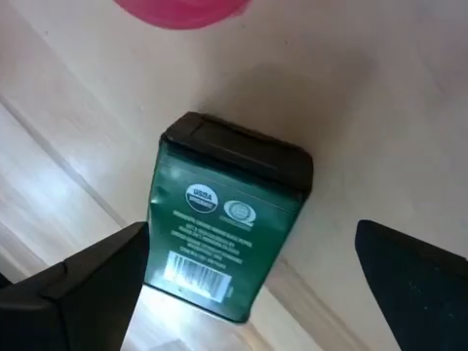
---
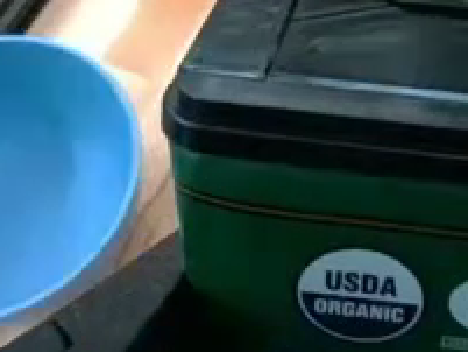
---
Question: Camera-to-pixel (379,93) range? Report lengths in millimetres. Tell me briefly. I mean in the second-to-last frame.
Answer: Estimated at 116 mm.

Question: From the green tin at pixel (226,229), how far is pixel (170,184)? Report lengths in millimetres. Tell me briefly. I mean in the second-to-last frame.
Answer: About 28 mm apart.

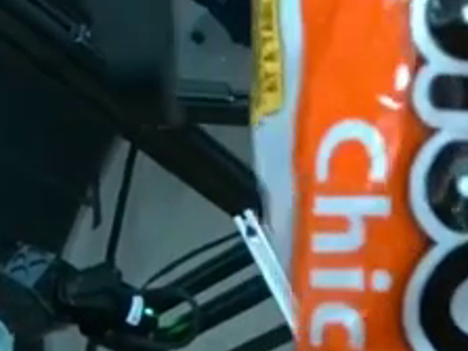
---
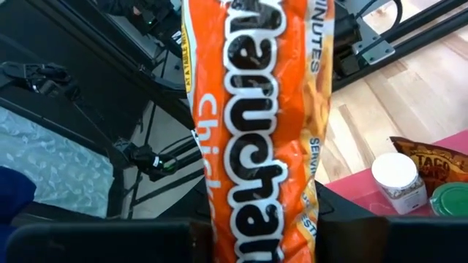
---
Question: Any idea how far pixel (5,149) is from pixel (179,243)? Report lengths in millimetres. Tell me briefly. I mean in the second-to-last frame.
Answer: approx 1019 mm

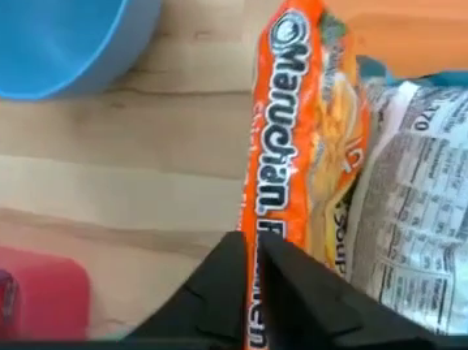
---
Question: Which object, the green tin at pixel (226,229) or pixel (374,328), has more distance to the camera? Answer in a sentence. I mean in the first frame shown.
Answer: Pixel (374,328), it's more distant.

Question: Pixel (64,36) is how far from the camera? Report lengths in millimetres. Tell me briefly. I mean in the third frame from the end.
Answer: Estimated at 489 mm.

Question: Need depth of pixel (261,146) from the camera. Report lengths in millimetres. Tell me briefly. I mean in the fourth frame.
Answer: Estimated at 54 mm.

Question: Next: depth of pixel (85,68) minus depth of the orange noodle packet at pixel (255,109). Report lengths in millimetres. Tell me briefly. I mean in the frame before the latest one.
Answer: Around 2676 mm, I think.

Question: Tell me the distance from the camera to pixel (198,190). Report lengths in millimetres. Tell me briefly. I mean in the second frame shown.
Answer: Maybe 76 mm.

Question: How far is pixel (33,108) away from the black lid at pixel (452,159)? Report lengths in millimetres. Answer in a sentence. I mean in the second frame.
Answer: It comes to 387 mm.

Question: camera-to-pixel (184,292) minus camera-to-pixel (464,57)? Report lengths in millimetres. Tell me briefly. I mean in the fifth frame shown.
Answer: -147 mm.

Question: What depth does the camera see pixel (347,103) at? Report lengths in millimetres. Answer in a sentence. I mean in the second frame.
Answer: It's about 67 mm away.

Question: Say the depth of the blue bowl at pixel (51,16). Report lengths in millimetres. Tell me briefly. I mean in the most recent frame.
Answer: 303 mm from the camera.

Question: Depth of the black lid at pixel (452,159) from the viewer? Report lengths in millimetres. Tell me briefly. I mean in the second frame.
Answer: 65 mm from the camera.

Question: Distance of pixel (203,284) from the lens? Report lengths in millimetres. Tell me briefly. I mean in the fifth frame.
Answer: Around 74 mm.

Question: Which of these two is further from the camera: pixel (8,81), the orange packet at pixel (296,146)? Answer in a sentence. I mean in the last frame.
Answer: Pixel (8,81) is deeper.

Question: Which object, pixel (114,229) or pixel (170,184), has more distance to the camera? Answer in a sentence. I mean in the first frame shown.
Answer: Pixel (114,229) is deeper.

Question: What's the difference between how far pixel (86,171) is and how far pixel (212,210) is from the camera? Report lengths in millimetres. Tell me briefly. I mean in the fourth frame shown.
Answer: Just about 2212 mm.

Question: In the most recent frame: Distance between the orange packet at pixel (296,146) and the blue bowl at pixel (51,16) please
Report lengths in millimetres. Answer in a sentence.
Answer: It's about 258 mm.

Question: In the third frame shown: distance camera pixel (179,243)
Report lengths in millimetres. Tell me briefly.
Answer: Around 2636 mm.

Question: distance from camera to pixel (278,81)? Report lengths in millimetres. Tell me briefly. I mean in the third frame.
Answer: 63 mm, roughly.

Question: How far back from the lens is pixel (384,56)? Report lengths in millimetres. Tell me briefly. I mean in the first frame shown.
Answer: Estimated at 111 mm.

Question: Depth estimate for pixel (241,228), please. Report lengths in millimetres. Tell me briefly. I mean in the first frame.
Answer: Maybe 122 mm.

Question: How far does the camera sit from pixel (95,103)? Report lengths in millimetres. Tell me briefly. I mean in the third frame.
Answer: About 519 mm from the camera.

